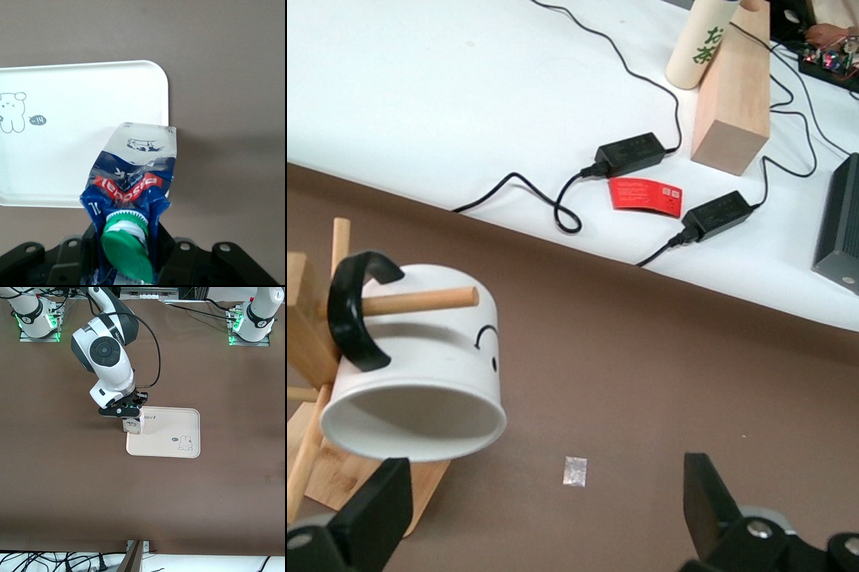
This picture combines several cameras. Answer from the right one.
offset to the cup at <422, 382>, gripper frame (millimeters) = left 64, up 14, forward 56
